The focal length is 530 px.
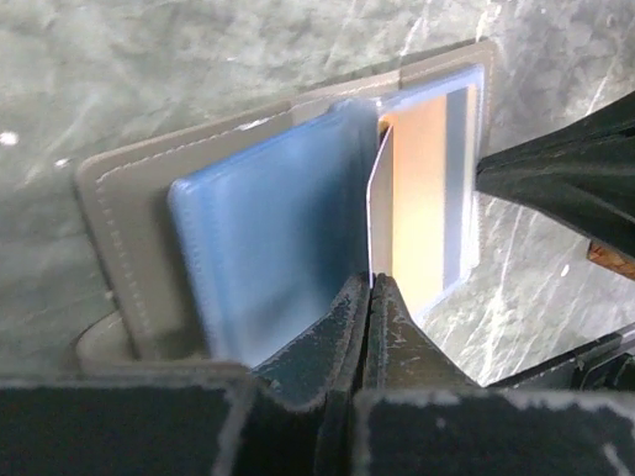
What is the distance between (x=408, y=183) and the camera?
0.612ft

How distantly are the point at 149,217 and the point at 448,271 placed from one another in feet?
0.421

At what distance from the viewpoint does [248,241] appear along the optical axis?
0.151 m

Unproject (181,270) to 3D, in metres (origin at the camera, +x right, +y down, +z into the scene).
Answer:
(-0.037, 0.009, 0.154)

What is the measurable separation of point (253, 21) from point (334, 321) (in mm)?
83

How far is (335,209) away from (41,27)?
0.291 ft

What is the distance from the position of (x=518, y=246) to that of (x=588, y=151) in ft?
0.371

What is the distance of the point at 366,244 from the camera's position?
183 mm

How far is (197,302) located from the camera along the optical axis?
0.150 metres

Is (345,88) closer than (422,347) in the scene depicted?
No

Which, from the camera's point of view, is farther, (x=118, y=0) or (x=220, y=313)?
(x=220, y=313)

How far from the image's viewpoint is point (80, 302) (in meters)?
0.139

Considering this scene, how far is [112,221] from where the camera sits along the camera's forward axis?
0.449 feet

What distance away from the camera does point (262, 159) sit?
0.479ft

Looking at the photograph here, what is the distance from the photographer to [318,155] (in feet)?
0.519

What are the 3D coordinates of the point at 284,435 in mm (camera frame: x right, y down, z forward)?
(-3, 16, 44)

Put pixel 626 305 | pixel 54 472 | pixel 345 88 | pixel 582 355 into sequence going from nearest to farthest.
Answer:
pixel 54 472
pixel 345 88
pixel 582 355
pixel 626 305

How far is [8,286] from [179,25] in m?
0.070

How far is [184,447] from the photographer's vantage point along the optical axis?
0.033m

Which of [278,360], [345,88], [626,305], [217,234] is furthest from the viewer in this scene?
[626,305]

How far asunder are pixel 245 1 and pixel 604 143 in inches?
4.98

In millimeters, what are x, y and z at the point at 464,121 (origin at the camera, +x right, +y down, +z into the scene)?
(56, -44, 196)

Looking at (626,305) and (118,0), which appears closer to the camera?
(118,0)
